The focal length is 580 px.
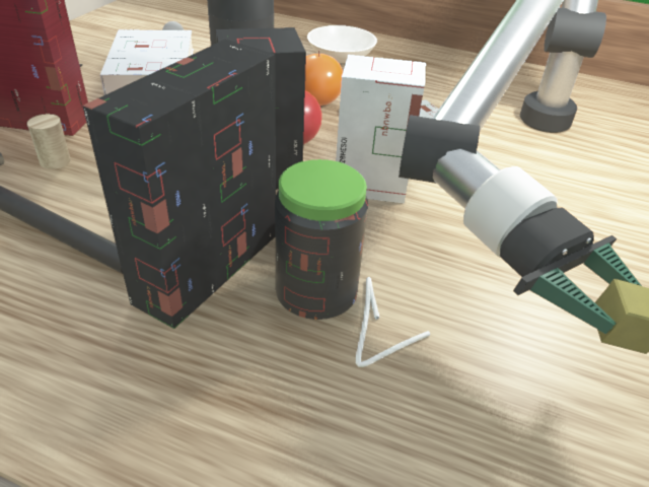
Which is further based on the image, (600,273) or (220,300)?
(220,300)

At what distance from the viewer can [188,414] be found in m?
0.477

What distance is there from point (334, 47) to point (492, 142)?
393mm

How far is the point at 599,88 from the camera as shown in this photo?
3.315 feet

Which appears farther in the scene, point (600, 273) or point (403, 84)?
point (403, 84)

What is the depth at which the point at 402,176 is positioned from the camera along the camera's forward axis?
21.66 inches

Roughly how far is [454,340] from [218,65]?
1.086 ft

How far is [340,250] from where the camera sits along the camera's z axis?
0.505 meters

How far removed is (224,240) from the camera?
56.4cm

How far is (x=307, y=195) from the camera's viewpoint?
487 millimetres

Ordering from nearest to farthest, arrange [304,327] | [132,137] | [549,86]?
[132,137], [304,327], [549,86]

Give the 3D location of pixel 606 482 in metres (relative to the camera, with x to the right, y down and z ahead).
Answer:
(0.220, 0.186, 0.450)

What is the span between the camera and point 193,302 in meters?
0.557

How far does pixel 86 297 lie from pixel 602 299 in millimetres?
467

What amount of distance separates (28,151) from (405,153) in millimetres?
525

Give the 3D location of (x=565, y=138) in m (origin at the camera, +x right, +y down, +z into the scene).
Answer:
(0.361, -0.157, 0.868)

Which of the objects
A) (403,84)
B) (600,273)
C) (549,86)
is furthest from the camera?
(549,86)

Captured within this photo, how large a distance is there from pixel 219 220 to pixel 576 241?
311 mm

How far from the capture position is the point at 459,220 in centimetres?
69.8

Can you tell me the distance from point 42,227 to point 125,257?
167mm

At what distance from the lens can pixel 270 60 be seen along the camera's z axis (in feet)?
1.696

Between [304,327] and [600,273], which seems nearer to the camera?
[600,273]

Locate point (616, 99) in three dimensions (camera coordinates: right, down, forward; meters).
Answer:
(0.494, -0.243, 0.979)
